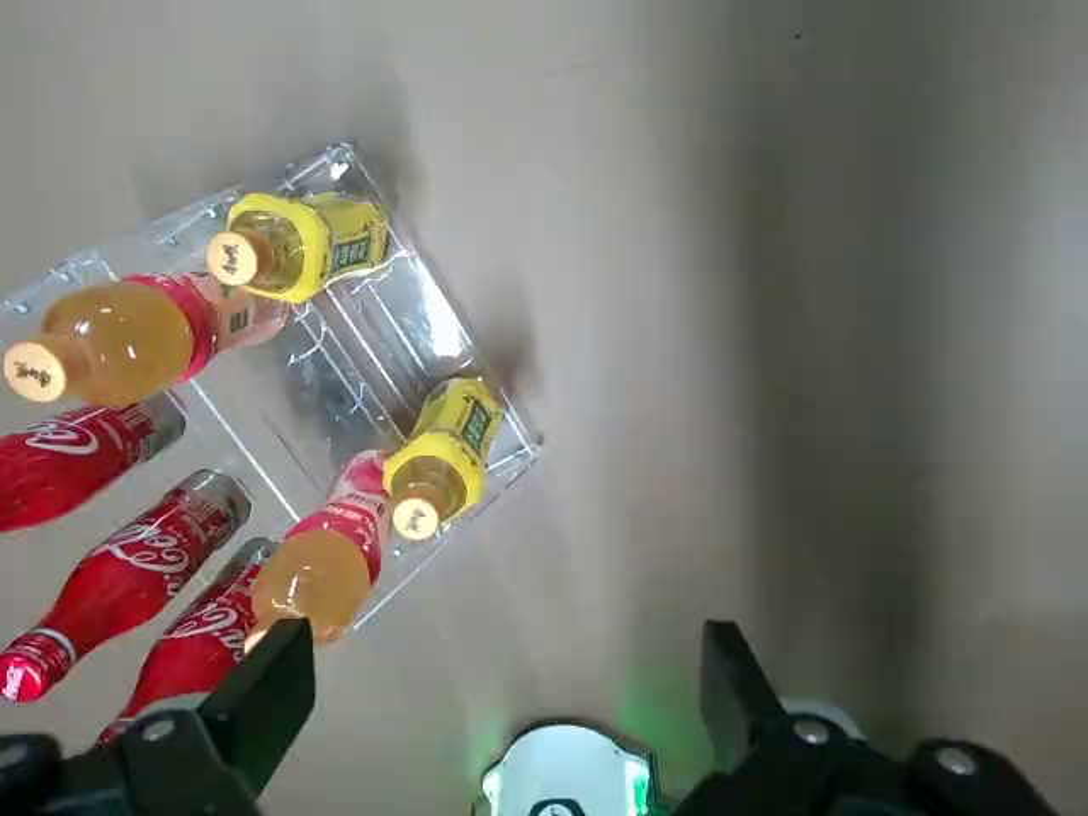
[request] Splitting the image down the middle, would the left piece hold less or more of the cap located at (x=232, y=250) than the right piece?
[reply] more
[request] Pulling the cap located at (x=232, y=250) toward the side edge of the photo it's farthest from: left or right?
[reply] right
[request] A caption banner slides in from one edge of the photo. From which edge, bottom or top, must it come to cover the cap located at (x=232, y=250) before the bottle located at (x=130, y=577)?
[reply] top
